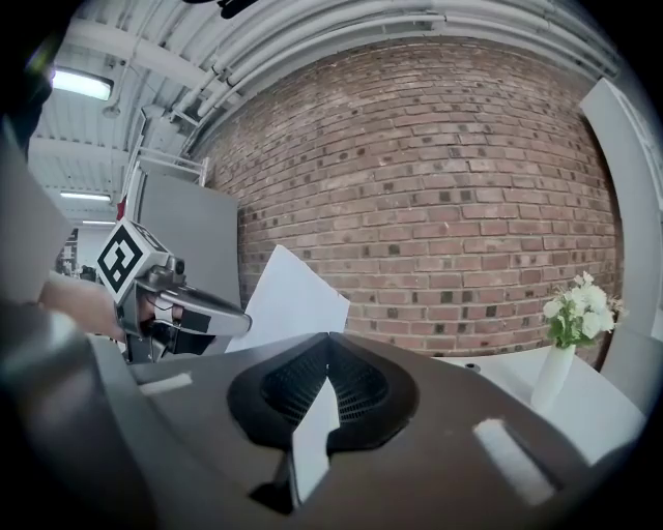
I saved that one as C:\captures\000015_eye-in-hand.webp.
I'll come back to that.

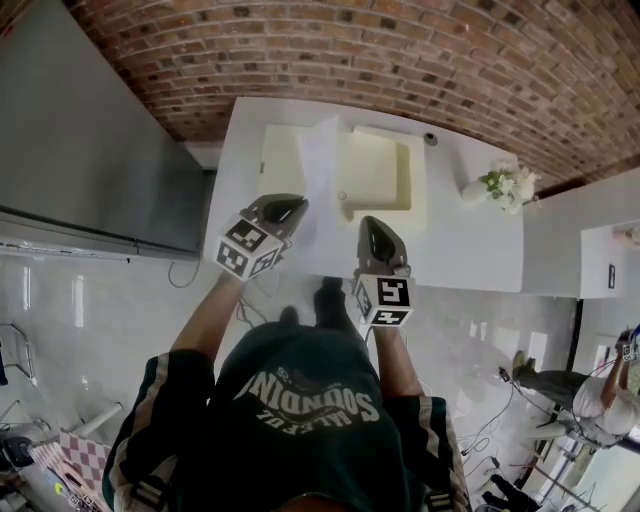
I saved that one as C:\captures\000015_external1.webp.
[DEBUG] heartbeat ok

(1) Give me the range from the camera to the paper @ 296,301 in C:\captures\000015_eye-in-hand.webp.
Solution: 20.8cm
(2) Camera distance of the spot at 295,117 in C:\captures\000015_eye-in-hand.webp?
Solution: 69.6cm
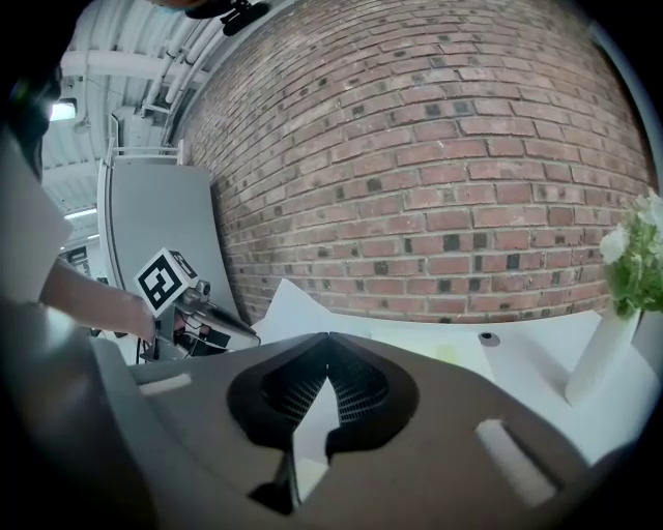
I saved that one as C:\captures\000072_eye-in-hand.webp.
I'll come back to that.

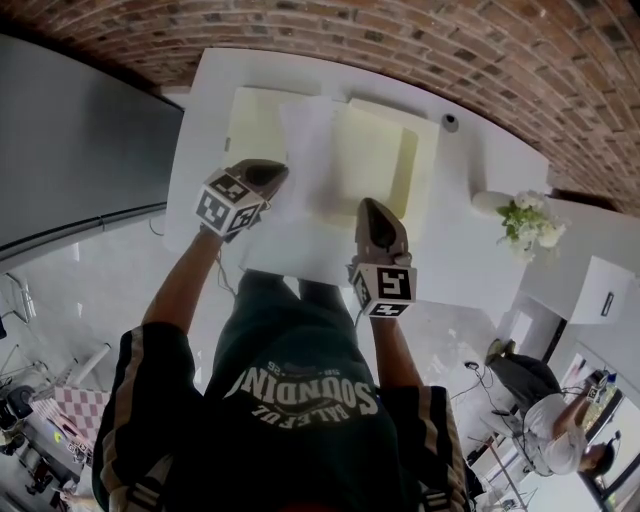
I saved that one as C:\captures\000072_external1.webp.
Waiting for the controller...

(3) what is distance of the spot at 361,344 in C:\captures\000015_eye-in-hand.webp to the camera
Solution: 8.7cm
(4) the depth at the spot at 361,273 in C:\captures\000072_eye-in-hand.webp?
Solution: 47.1cm
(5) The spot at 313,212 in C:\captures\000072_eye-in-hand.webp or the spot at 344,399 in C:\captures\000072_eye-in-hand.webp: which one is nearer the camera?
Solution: The spot at 344,399 in C:\captures\000072_eye-in-hand.webp
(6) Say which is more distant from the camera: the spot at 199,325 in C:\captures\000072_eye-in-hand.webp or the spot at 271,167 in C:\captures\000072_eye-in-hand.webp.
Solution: The spot at 271,167 in C:\captures\000072_eye-in-hand.webp
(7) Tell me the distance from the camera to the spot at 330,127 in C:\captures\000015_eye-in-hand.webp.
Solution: 61.2cm
